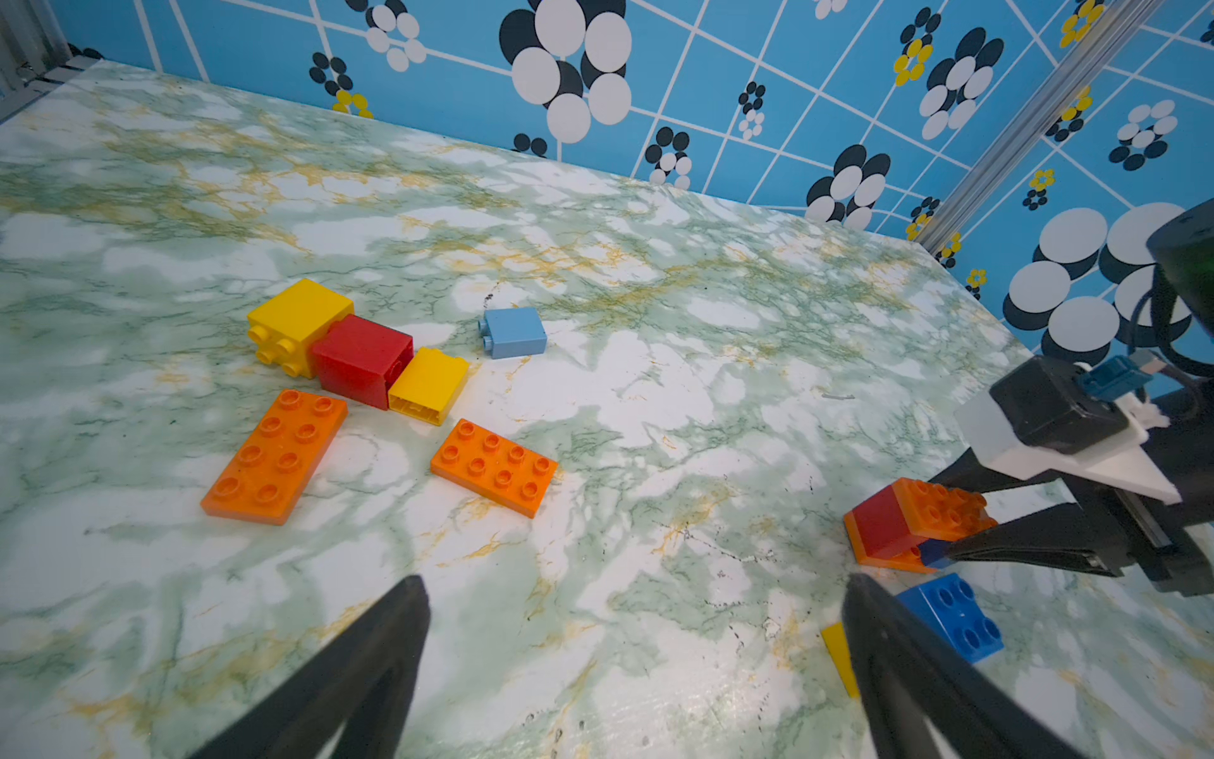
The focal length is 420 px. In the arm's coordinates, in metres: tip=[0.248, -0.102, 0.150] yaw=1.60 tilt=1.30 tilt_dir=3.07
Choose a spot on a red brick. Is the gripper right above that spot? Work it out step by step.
Red brick: at (362, 358)
Going straight down, the gripper lands at: (522, 715)
Offset right in the image ~ -0.120 m
Offset up in the image ~ 0.138 m
Image right, in the arm's axes = (cos(yaw), sin(yaw)) = (cos(1.60), sin(1.60)) = (-0.029, 1.000)
Image up, in the arm's axes = (-sin(yaw), cos(yaw)) = (-1.000, -0.029)
Move = offset right * image right + offset up * image up = -0.120 * (-0.029, 1.000) + 0.138 * (-1.000, -0.029) = (-0.135, -0.124) m
Target = tip + move = (0.248, -0.102) + (-0.135, -0.124) = (0.113, -0.226) m
Distance to move = sqrt((-0.135)**2 + (-0.124)**2) = 0.183 m
Lined up (within 0.02 m)? 0.183 >= 0.02, so no
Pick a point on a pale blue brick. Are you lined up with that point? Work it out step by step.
Pale blue brick: at (516, 333)
Going straight down, the gripper lands at: (522, 715)
Offset right in the image ~ -0.044 m
Offset up in the image ~ 0.201 m
Image right, in the arm's axes = (cos(yaw), sin(yaw)) = (cos(1.60), sin(1.60)) = (-0.029, 1.000)
Image up, in the arm's axes = (-sin(yaw), cos(yaw)) = (-1.000, -0.029)
Move = offset right * image right + offset up * image up = -0.044 * (-0.029, 1.000) + 0.201 * (-1.000, -0.029) = (-0.200, -0.050) m
Target = tip + move = (0.248, -0.102) + (-0.200, -0.050) = (0.048, -0.152) m
Distance to move = sqrt((-0.200)**2 + (-0.050)**2) = 0.206 m
Lined up (within 0.02 m)? 0.206 >= 0.02, so no
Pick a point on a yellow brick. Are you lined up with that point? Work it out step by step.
Yellow brick: at (298, 316)
Going straight down, the gripper lands at: (522, 715)
Offset right in the image ~ -0.162 m
Offset up in the image ~ 0.156 m
Image right, in the arm's axes = (cos(yaw), sin(yaw)) = (cos(1.60), sin(1.60)) = (-0.029, 1.000)
Image up, in the arm's axes = (-sin(yaw), cos(yaw)) = (-1.000, -0.029)
Move = offset right * image right + offset up * image up = -0.162 * (-0.029, 1.000) + 0.156 * (-1.000, -0.029) = (-0.151, -0.167) m
Target = tip + move = (0.248, -0.102) + (-0.151, -0.167) = (0.097, -0.269) m
Distance to move = sqrt((-0.151)**2 + (-0.167)**2) = 0.225 m
Lined up (within 0.02 m)? 0.225 >= 0.02, so no
